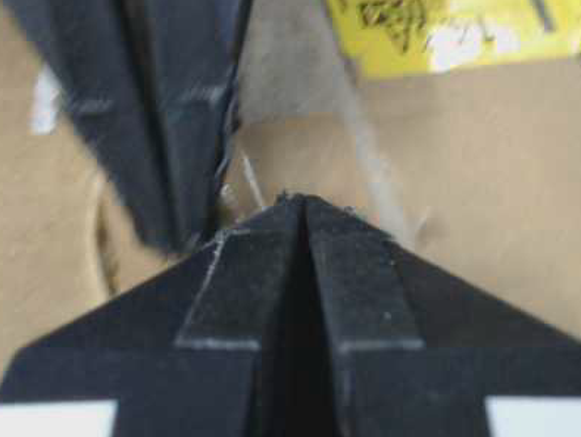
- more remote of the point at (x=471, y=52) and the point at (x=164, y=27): The point at (x=471, y=52)
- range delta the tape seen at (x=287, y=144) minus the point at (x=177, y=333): 8 centimeters
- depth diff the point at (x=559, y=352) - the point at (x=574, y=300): -8 centimeters
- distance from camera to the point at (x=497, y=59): 20 centimeters
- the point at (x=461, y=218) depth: 18 centimeters
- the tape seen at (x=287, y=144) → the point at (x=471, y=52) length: 5 centimeters
